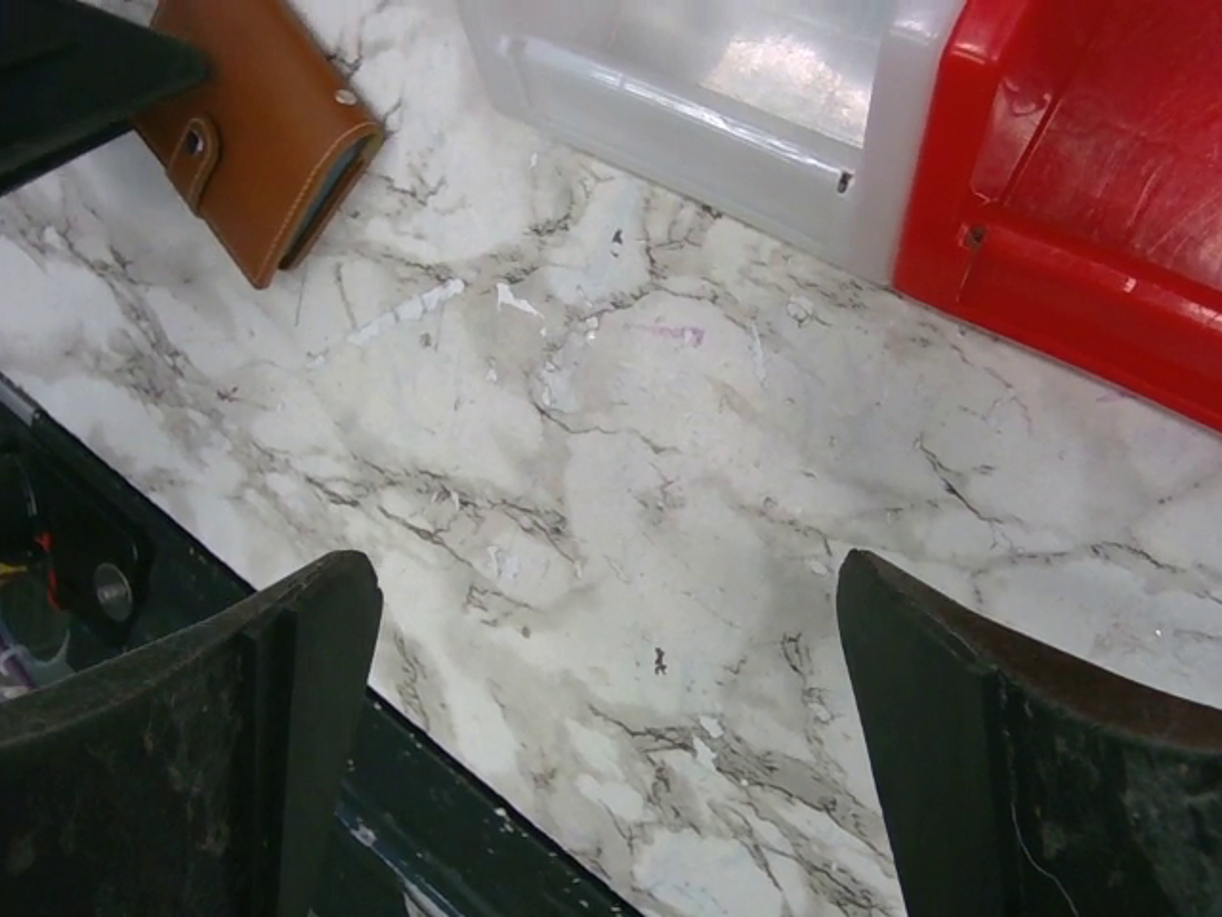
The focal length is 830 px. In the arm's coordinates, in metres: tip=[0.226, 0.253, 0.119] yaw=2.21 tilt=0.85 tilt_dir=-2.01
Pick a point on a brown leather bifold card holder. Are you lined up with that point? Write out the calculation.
Brown leather bifold card holder: pixel (266, 138)
Where the gripper would land if it went straight down: (790, 481)
Offset right in the picture ≈ -0.183 m
Offset up in the picture ≈ 0.112 m
Picture right, in the arm's axes = (cos(yaw), sin(yaw)) = (cos(2.21), sin(2.21)) = (-0.597, 0.803)
Picture up, in the arm's axes = (-sin(yaw), cos(yaw)) = (-0.803, -0.597)
Move = offset right × picture right + offset up × picture up = -0.183 × (-0.597, 0.803) + 0.112 × (-0.803, -0.597) = (0.019, -0.214) m
New position = tip + move = (0.226, 0.253) + (0.019, -0.214) = (0.245, 0.039) m
Length of the move = √(0.019² + (-0.214)²) = 0.215 m
Lined up (within 0.02 m)? 0.215 ≥ 0.02, so no
